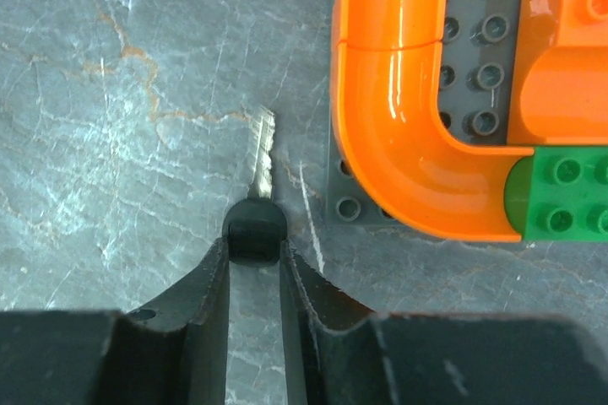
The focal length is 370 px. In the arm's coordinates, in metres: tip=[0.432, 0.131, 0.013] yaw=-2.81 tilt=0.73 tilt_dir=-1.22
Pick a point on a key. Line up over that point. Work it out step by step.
Key: at (257, 221)
Spot straight below the gripper: (256, 244)
Error right in the picture ≈ 0.000 m
Error up in the picture ≈ 0.010 m
Picture right, in the arm's axes = (cos(yaw), sin(yaw)) = (cos(-2.81), sin(-2.81)) = (-0.946, -0.326)
Picture up, in the arm's axes = (-sin(yaw), cos(yaw)) = (0.326, -0.946)
Move = error right × picture right + error up × picture up = 0.000 × (-0.946, -0.326) + 0.010 × (0.326, -0.946) = (0.003, -0.009) m
Target = tip + move = (0.432, 0.131) + (0.003, -0.009) = (0.435, 0.122) m
Length of the move = √(0.003² + (-0.009)²) = 0.009 m
Already lined up (within 0.02 m)? 0.009 < 0.02, so yes
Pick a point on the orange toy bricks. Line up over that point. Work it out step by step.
Orange toy bricks: at (410, 126)
Spot straight below the gripper: (256, 244)
Error right in the picture ≈ 0.051 m
Error up in the picture ≈ 0.046 m
Picture right, in the arm's axes = (cos(yaw), sin(yaw)) = (cos(-2.81), sin(-2.81)) = (-0.946, -0.326)
Picture up, in the arm's axes = (-sin(yaw), cos(yaw)) = (0.326, -0.946)
Move = error right × picture right + error up × picture up = 0.051 × (-0.946, -0.326) + 0.046 × (0.326, -0.946) = (-0.033, -0.060) m
Target = tip + move = (0.432, 0.131) + (-0.033, -0.060) = (0.399, 0.071) m
Length of the move = √((-0.033)² + (-0.060)²) = 0.068 m
Already lined up (within 0.02 m)? 0.068 ≥ 0.02, so no
